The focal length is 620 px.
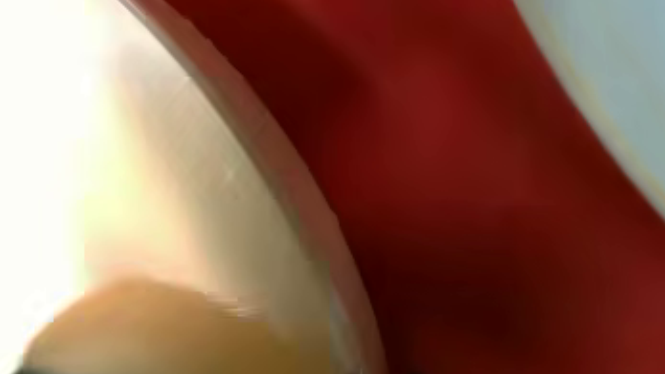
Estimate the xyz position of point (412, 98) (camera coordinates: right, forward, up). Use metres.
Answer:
(0.012, 0.089, 0.013)

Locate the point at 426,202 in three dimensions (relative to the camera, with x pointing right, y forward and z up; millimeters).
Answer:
(14, 92, -2)

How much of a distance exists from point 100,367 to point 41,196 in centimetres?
3.8

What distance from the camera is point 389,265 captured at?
0.098 metres

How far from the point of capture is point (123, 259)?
0.129 metres

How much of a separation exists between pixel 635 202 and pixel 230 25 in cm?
6.7

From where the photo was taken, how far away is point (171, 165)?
0.115 metres

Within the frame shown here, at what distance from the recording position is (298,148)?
0.102 metres

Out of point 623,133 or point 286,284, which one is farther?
point 286,284

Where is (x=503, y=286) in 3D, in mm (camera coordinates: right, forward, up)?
(25, 89, -14)

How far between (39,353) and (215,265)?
6.1cm

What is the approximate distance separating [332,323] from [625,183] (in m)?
0.052

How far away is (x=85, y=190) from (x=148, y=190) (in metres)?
0.017

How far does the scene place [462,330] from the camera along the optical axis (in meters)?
0.094

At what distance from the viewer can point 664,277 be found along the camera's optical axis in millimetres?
77

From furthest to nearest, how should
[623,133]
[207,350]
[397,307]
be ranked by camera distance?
[207,350] > [397,307] > [623,133]

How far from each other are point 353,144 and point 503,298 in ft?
0.105

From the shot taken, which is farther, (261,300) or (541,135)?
(261,300)

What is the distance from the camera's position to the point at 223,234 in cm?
11.4

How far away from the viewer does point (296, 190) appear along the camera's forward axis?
0.334ft

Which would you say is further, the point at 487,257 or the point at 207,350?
the point at 207,350

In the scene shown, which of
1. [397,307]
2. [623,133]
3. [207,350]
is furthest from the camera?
[207,350]

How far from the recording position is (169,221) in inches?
4.71
